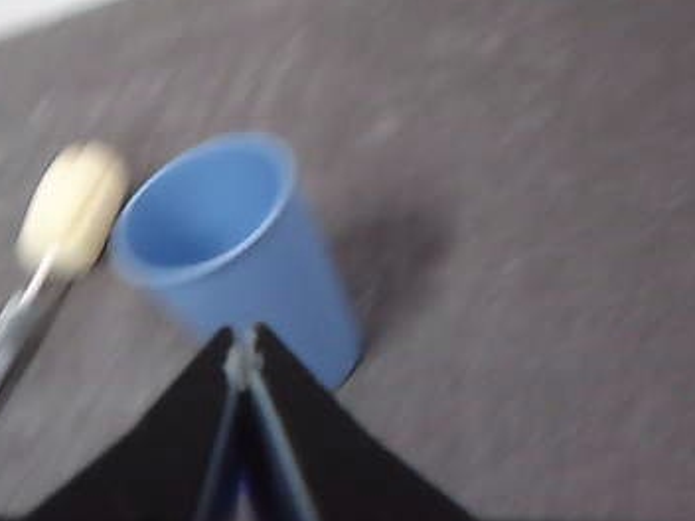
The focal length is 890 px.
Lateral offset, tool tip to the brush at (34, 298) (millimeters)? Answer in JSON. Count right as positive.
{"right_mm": -125}
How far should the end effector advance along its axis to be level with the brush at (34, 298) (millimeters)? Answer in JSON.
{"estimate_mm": 356}
